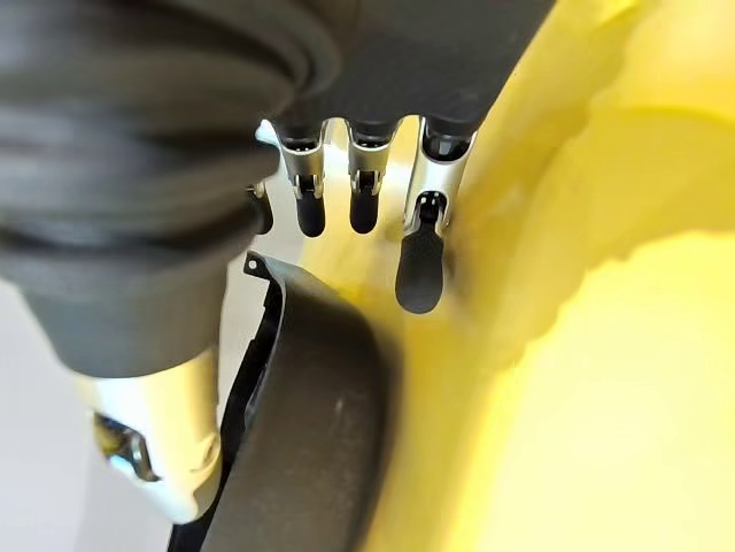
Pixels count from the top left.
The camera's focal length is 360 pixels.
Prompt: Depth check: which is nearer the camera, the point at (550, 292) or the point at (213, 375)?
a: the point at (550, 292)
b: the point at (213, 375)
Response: b: the point at (213, 375)

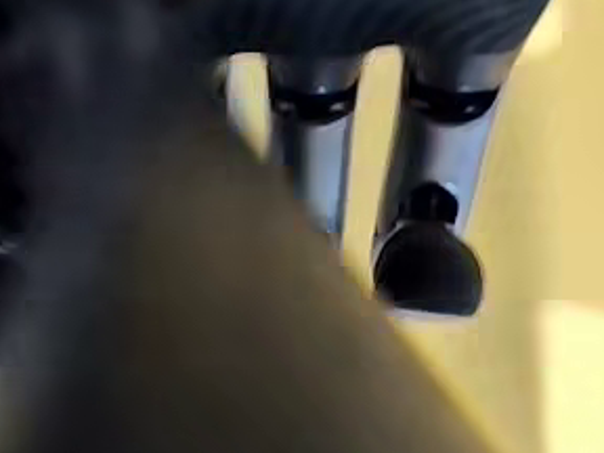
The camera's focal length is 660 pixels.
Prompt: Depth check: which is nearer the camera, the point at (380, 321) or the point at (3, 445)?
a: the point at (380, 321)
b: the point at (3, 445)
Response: b: the point at (3, 445)

